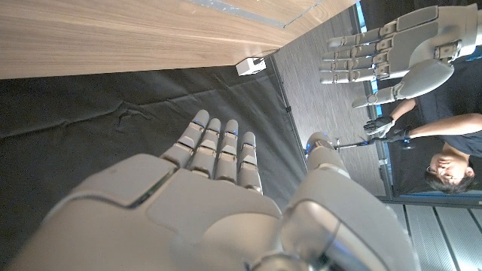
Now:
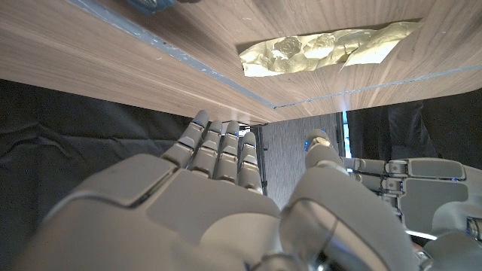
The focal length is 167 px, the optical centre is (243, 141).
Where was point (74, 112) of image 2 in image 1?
[137, 87]
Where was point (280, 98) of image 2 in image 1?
[288, 13]
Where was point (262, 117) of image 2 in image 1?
[273, 43]
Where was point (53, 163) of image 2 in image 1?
[143, 124]
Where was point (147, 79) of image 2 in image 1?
[183, 35]
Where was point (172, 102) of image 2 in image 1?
[199, 54]
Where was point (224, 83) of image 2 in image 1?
[240, 15]
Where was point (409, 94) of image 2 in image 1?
out of view
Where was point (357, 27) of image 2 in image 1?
out of view
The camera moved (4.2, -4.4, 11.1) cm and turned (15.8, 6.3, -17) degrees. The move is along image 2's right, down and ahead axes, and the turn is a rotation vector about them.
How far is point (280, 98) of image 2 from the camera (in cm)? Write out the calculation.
Same point in image 1: (288, 13)
Lens distortion: small, but non-square pixels can throw off triangulation
Estimated depth ~ 40.0 cm
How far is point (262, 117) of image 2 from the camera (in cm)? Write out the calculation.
Same point in image 1: (273, 43)
Lens distortion: small, but non-square pixels can throw off triangulation
Estimated depth ~ 60.2 cm
